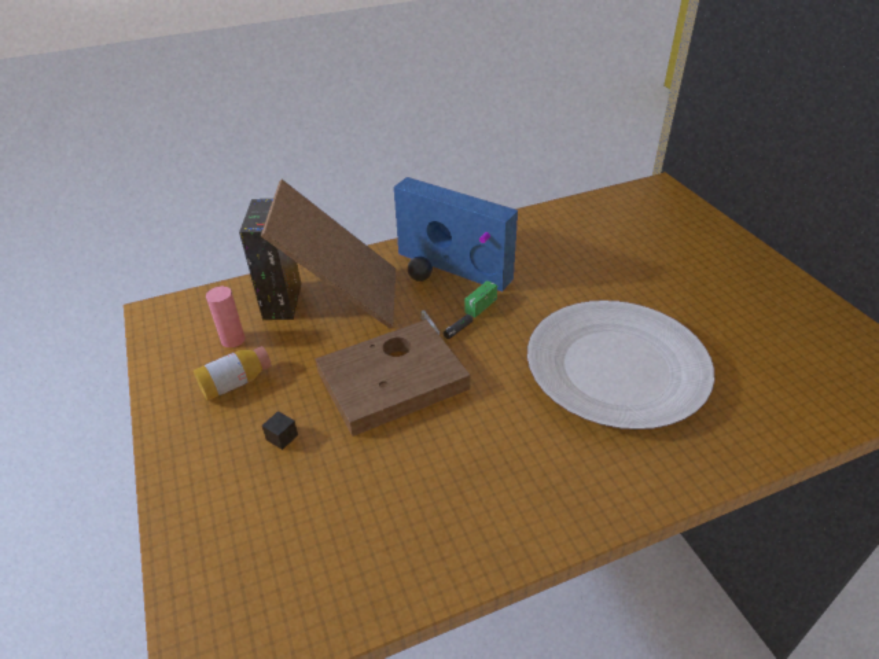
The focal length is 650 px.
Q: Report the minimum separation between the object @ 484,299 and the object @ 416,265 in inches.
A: Roughly 3.4 in
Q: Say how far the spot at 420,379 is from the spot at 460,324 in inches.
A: Roughly 5.2 in
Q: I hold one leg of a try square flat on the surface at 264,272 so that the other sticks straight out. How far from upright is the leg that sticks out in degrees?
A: Roughly 90 deg
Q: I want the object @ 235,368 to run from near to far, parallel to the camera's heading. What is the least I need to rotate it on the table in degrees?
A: Roughly 56 deg
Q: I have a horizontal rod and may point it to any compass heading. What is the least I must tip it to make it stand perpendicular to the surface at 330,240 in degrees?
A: Roughly 43 deg
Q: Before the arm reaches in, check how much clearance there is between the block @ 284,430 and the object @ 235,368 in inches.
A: Roughly 3.3 in
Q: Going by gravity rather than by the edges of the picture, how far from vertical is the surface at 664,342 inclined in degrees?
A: Roughly 72 deg
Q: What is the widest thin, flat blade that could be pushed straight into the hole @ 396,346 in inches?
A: Roughly 1.5 in
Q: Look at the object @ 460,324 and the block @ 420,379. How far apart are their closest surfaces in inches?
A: Roughly 0.6 in
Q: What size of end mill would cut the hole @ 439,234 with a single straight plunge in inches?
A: Roughly 1.8 in
